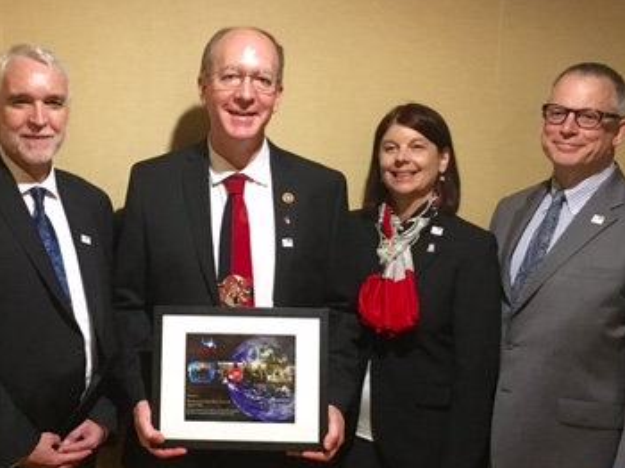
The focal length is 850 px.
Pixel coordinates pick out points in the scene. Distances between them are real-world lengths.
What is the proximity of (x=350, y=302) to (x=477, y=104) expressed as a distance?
0.86 m

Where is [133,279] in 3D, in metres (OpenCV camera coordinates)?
(-0.46, 0.12, 2.13)

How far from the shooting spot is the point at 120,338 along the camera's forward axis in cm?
212

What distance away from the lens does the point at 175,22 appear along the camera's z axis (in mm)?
2442

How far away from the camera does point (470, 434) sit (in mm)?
2210

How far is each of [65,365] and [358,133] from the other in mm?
1148

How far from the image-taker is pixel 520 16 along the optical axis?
2739 millimetres

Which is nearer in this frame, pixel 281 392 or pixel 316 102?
pixel 281 392

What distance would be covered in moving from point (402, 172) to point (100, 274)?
2.72 ft

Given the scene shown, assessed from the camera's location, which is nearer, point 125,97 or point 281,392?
point 281,392

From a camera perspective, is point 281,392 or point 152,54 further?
point 152,54

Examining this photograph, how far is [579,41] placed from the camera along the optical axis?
9.16 ft

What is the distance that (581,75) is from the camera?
7.51ft

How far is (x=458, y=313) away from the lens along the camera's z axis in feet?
7.30

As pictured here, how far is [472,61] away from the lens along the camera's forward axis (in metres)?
2.71

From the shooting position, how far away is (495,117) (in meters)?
2.74

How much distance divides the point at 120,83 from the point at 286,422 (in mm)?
1076

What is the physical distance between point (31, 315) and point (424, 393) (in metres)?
1.01

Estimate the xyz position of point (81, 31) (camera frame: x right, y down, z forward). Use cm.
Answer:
(-65, -57, 237)

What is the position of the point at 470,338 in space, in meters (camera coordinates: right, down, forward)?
(0.39, 0.26, 2.21)

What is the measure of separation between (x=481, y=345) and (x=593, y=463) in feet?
1.32
